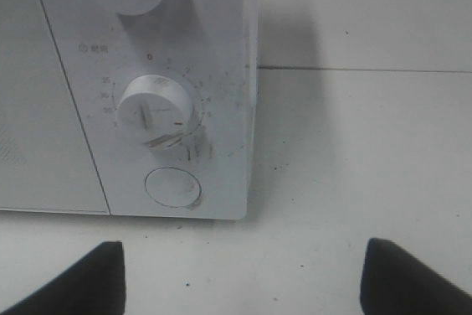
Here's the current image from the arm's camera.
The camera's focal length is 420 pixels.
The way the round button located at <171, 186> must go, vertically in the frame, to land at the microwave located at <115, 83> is up.
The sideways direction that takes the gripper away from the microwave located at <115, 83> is right.
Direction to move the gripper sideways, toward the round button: left.
